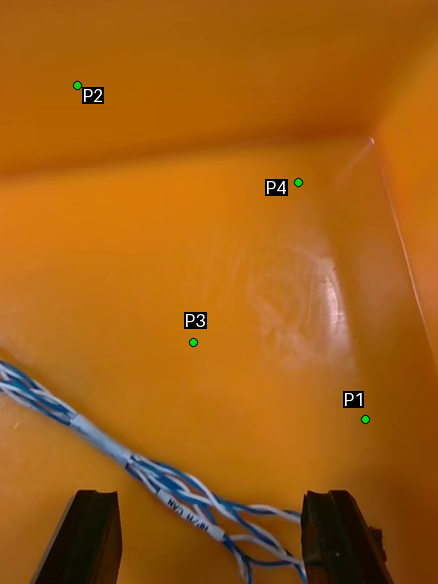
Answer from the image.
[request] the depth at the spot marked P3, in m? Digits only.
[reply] 0.124
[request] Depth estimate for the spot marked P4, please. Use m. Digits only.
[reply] 0.138
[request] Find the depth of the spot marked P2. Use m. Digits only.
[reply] 0.102
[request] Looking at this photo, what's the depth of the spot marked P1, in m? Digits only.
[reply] 0.124
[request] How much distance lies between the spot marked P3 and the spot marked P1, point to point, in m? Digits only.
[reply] 0.057
